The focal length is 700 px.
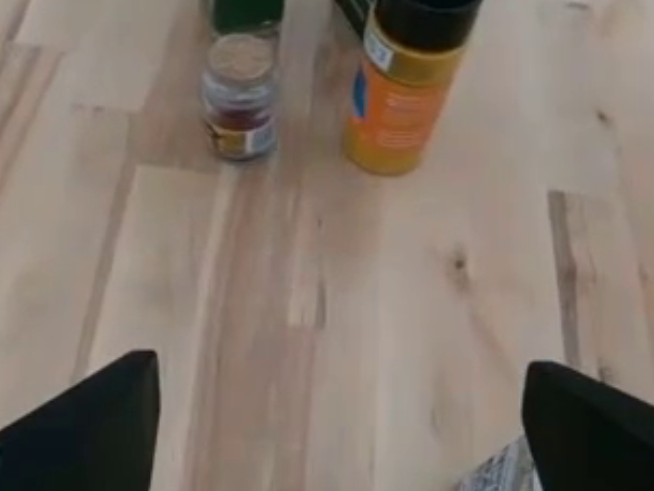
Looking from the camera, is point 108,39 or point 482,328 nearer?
point 482,328

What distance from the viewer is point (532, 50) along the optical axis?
0.451m

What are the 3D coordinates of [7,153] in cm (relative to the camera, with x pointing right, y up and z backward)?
(-17.0, 4.9, -36.0)

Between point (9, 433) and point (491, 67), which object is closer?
point (9, 433)

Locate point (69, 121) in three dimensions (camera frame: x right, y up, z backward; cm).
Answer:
(-14.2, 6.8, -37.6)

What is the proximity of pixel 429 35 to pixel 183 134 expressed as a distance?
148mm

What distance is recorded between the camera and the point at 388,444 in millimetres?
311

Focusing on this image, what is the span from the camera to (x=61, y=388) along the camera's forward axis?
0.991 ft

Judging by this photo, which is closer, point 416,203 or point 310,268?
point 310,268

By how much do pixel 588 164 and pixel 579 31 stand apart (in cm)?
11.0

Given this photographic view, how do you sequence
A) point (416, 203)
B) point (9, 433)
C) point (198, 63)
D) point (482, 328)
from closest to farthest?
point (9, 433) → point (482, 328) → point (416, 203) → point (198, 63)

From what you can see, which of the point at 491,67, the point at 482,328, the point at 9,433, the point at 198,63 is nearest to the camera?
the point at 9,433

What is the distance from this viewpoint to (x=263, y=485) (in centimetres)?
29.4

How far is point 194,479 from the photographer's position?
0.955ft

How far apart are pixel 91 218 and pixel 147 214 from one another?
0.028 m

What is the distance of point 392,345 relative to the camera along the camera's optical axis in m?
0.335

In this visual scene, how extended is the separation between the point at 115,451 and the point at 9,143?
1.072ft

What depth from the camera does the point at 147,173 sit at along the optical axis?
0.366m

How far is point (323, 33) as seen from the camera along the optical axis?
0.435 m

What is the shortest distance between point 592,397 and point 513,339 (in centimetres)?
26.2

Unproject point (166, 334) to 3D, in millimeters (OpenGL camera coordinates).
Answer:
(-76, -42, -322)

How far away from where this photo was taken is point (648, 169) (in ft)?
1.356
